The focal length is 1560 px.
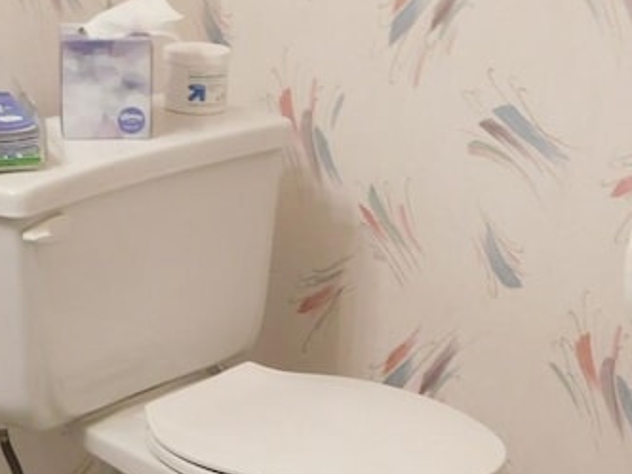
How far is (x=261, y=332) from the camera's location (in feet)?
8.34

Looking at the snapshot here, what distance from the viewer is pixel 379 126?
2335 millimetres

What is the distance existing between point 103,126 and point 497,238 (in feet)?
1.95

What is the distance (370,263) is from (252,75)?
1.17 ft

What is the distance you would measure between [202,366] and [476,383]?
41 cm

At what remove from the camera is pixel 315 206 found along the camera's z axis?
7.98 feet

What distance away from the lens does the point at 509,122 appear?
7.22ft

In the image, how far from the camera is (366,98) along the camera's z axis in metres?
2.34

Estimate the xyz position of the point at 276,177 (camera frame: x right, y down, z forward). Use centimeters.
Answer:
(-6, -9, 225)

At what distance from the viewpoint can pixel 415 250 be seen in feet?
7.66

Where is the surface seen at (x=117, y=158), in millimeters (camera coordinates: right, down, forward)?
(-251, -99, 1973)

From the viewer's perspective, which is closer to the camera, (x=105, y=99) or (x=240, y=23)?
(x=105, y=99)

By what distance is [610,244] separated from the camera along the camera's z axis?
7.01 ft

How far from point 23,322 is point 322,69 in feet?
2.25

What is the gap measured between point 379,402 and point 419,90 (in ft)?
1.65

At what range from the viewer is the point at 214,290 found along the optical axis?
218 centimetres

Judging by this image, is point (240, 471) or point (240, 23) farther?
point (240, 23)

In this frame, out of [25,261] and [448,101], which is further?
[448,101]

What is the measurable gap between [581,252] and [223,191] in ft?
1.66

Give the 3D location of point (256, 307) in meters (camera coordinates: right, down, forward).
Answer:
(-0.09, 0.10, 2.27)

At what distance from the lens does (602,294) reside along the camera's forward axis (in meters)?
2.15
